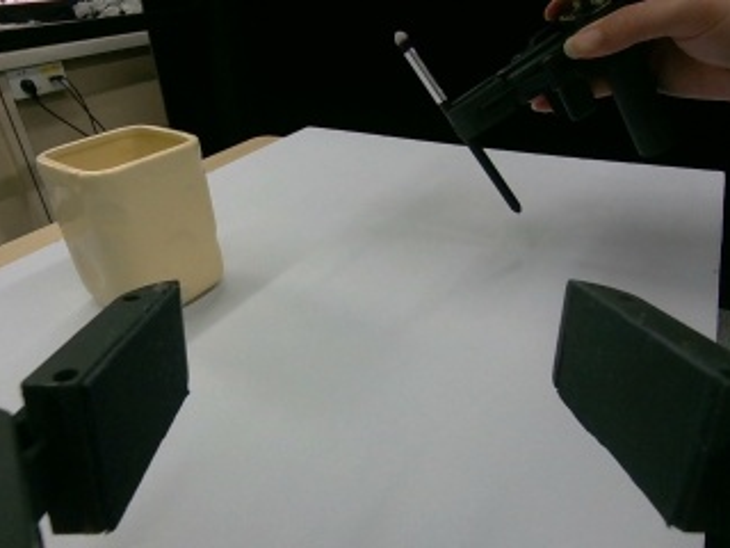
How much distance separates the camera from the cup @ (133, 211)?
28.2 cm
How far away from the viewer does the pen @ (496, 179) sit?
36.8 cm
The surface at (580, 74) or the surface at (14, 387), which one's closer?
the surface at (14, 387)
